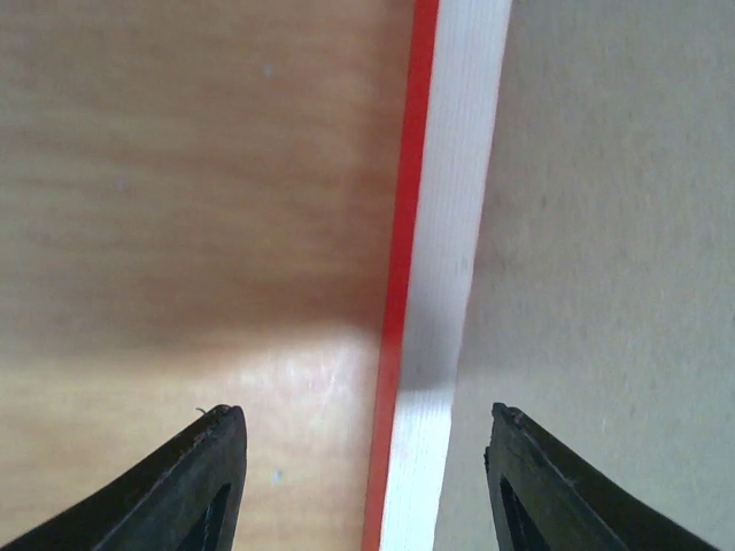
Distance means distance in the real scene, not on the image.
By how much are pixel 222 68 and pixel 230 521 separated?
0.099 metres

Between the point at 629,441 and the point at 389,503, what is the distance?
0.276 ft

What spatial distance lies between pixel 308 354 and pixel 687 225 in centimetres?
11.4

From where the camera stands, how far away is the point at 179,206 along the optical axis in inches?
4.28

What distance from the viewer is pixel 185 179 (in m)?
0.107

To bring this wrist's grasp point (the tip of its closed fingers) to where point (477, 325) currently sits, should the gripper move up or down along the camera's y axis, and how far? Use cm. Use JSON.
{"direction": "up", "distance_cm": 1.9}

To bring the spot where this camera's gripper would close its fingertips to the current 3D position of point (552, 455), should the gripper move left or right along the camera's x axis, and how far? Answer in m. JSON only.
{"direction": "right", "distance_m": 0.029}

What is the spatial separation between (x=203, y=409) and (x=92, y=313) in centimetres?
3.8

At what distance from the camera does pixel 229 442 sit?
8.9 centimetres

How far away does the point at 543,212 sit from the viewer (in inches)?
4.77

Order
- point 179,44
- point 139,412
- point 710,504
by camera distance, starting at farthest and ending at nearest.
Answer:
point 710,504
point 139,412
point 179,44

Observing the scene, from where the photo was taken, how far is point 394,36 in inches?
4.20

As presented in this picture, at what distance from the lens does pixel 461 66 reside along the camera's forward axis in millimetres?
98

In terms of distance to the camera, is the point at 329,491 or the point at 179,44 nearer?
the point at 179,44

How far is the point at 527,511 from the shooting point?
0.079 m

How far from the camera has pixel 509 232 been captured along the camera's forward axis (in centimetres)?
12.1

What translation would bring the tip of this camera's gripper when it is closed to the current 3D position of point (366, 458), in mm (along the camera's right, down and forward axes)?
(0, 22, 40)

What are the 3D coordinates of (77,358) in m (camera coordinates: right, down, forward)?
(-0.073, 0.022, 0.114)

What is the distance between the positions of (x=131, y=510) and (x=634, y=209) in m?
0.133

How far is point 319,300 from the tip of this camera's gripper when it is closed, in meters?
0.038

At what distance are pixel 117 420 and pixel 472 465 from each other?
0.344 feet

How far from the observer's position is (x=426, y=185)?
102 mm

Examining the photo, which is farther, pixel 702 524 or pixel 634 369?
pixel 702 524

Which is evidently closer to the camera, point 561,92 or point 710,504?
point 561,92

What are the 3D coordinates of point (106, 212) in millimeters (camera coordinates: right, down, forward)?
(-61, -14, 106)

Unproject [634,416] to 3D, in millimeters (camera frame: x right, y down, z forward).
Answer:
(87, 46, 144)

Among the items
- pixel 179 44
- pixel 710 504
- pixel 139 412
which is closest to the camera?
pixel 179 44
